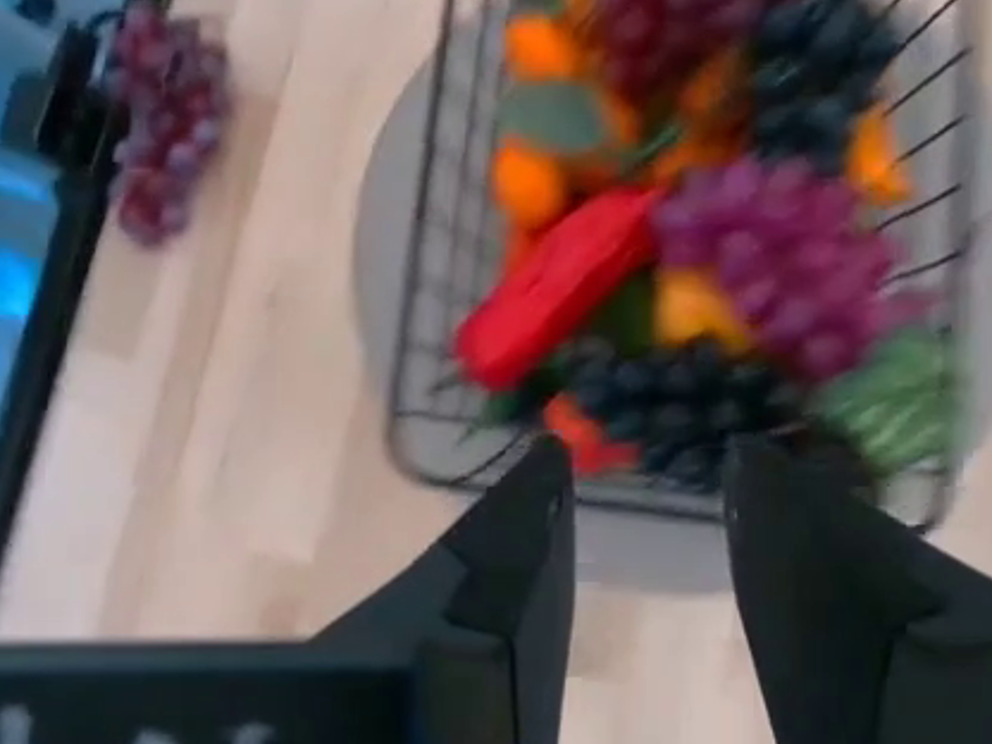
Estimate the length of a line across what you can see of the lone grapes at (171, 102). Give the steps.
Real span ≈ 12.6 cm
Opposite edges: (168, 240), (173, 20)
Apparent span = √((173 − 168)² + (240 − 20)²) = 220 px
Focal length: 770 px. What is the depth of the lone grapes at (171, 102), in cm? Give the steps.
Distance from the camera = focal length × real span ÷ apparent span = 770 × 12.6 ÷ 220 = 44.1 cm
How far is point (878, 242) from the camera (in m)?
0.298
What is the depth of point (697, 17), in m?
0.324
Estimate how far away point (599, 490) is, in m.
0.428
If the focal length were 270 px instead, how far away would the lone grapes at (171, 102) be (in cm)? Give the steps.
Distance from the camera = focal length × real span ÷ apparent span = 270 × 12.6 ÷ 220 = 15.5 cm
